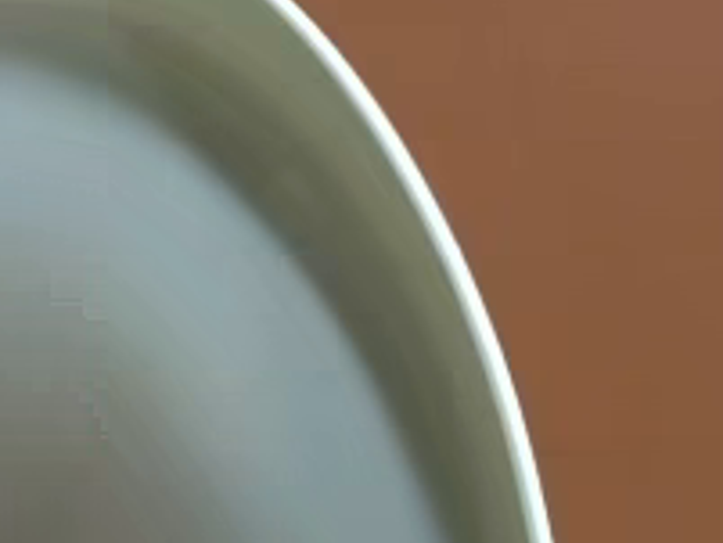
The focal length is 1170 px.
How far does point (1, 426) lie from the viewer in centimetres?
14.4

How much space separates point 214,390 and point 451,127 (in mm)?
335

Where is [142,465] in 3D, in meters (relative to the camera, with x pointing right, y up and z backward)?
(-0.024, -0.021, -0.137)

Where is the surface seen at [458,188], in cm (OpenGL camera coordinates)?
(3.9, 3.3, -45.7)

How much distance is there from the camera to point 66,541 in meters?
0.141

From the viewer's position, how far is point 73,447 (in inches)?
5.54

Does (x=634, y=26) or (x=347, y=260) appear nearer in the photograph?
(x=347, y=260)

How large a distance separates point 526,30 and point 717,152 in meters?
0.088

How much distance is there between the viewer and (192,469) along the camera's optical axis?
135mm

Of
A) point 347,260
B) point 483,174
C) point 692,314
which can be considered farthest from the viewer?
point 483,174

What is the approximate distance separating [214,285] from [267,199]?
11mm

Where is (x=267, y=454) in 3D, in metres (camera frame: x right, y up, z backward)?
(-0.009, -0.020, -0.131)

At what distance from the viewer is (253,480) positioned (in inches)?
5.19

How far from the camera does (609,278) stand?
1.417 feet

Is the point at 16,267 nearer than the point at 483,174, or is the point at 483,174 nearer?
the point at 16,267

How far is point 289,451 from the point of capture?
0.130 metres

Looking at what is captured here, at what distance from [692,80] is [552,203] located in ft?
0.232

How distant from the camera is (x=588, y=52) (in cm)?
42.9

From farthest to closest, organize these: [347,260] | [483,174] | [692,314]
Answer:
[483,174] → [692,314] → [347,260]

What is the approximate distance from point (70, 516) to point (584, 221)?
32.0 centimetres

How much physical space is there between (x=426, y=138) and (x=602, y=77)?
0.247 ft

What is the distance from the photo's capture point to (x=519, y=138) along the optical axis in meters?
0.445
